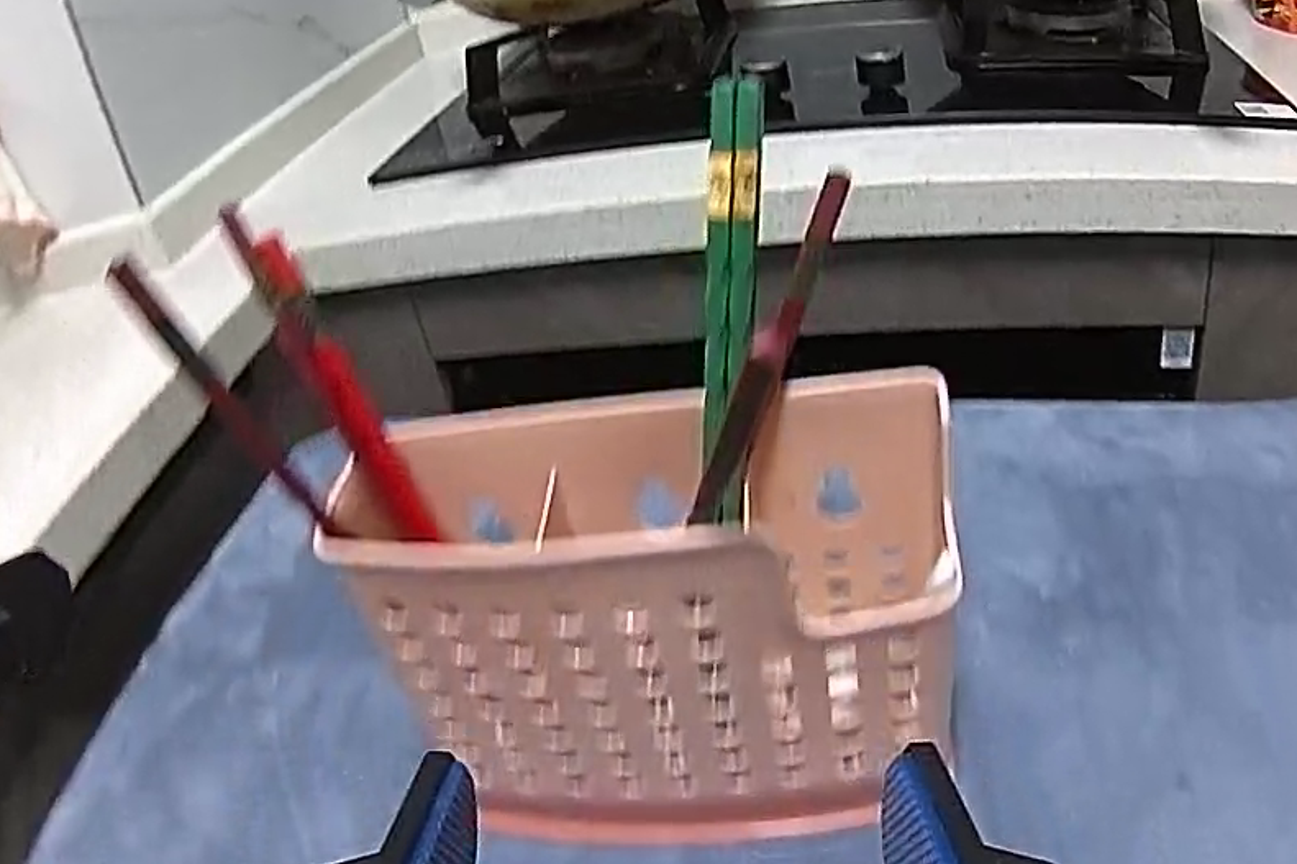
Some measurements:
Question: How wide does the basket measure? Roughly is fine.
Answer: Around 18 cm

Question: Compute the depth of the dark red chopstick near x=130, y=279 in camera coordinates. Roughly is fine.
Answer: Around 23 cm

